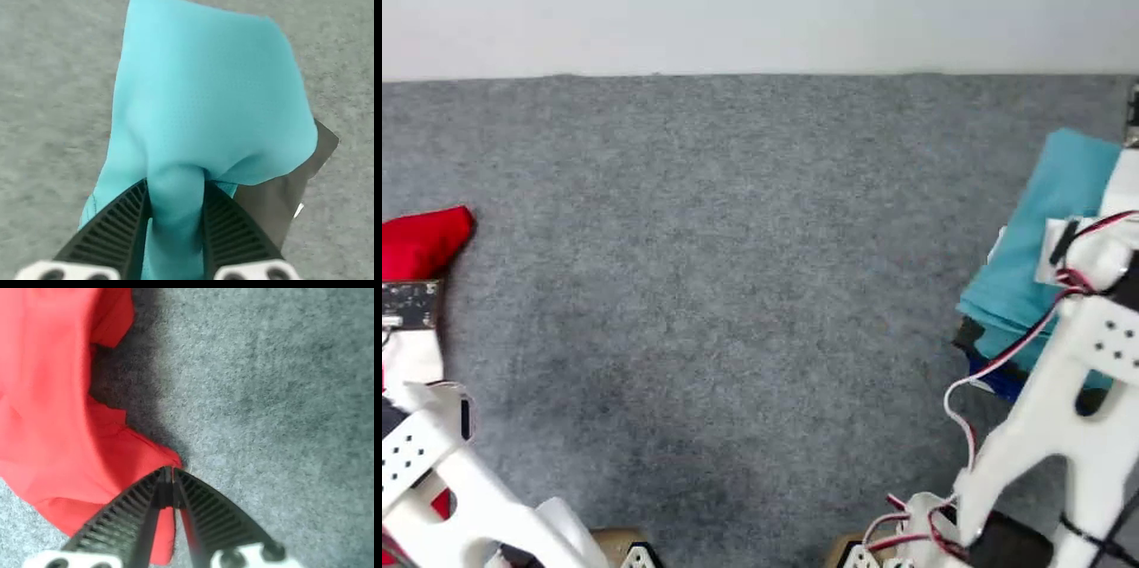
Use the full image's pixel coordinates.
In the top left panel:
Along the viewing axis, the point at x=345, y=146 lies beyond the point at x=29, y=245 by 0.069 m.
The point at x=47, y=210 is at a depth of 0.272 m.
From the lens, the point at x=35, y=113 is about 0.291 m away.
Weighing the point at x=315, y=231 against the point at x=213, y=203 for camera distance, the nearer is the point at x=213, y=203.
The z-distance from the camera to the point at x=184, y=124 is 0.103 m.
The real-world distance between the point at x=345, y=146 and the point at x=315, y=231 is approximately 0.111 m.
